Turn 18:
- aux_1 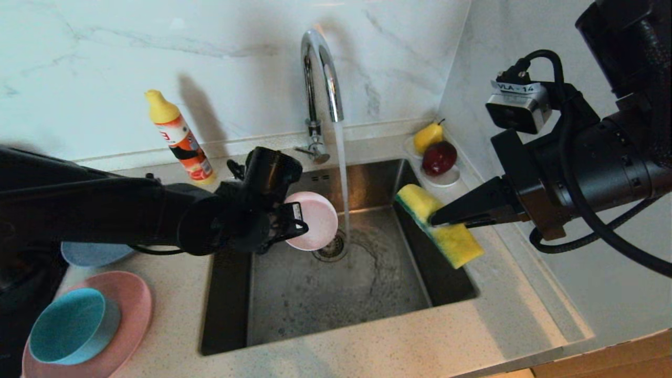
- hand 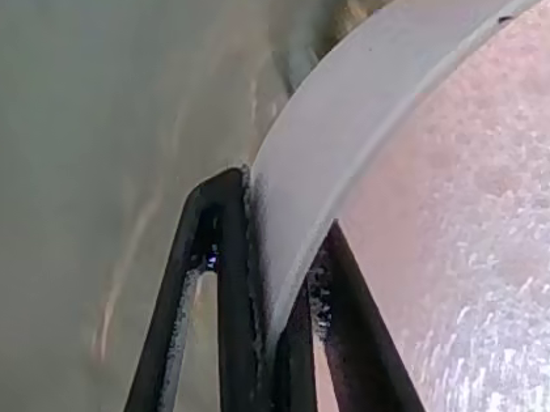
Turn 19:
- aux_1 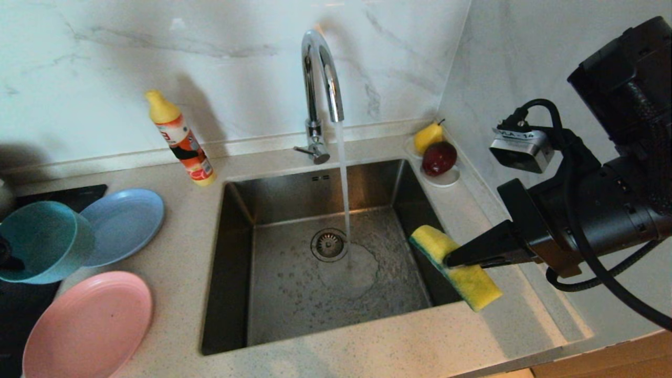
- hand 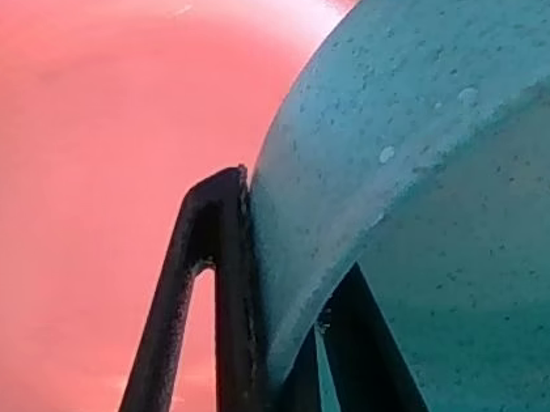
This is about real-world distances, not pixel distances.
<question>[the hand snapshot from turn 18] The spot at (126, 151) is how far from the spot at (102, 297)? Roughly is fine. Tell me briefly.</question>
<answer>~7 cm</answer>
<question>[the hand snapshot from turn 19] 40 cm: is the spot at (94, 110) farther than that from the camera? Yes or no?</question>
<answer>No</answer>
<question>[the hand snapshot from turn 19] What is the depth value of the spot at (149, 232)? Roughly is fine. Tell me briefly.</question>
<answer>Around 28 cm.</answer>
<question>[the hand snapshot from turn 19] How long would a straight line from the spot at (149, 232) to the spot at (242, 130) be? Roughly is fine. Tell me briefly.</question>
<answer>Looks like 5 cm.</answer>
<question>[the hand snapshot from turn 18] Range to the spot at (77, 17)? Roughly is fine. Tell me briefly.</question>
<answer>Roughly 38 cm from the viewpoint.</answer>
